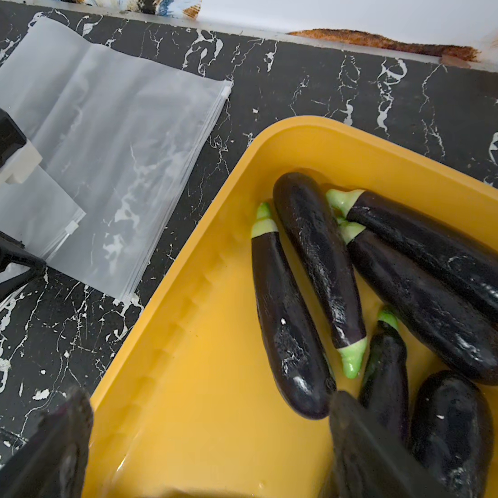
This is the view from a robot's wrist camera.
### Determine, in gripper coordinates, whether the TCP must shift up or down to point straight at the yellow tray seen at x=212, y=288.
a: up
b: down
b: down

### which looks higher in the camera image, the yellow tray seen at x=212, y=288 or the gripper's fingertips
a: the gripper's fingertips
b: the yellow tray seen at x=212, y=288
b: the yellow tray seen at x=212, y=288

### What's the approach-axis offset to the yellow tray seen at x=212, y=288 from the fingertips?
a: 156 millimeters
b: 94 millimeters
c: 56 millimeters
a: 156 millimeters

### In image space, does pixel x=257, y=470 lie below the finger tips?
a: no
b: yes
b: yes

